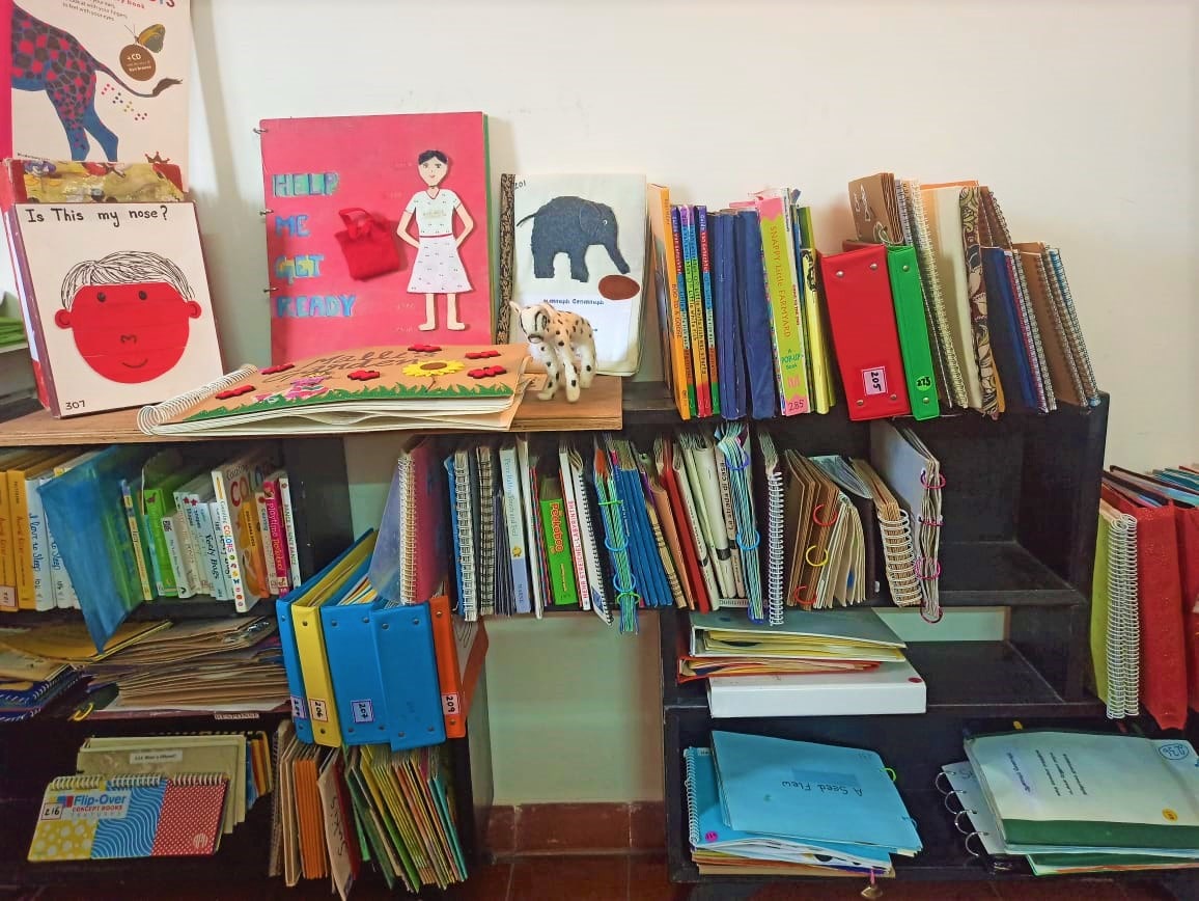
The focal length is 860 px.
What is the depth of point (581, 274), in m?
1.482
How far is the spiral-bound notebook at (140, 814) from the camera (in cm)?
159.8
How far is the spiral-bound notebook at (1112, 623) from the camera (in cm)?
133.2
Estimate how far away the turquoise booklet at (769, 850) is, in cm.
142.3
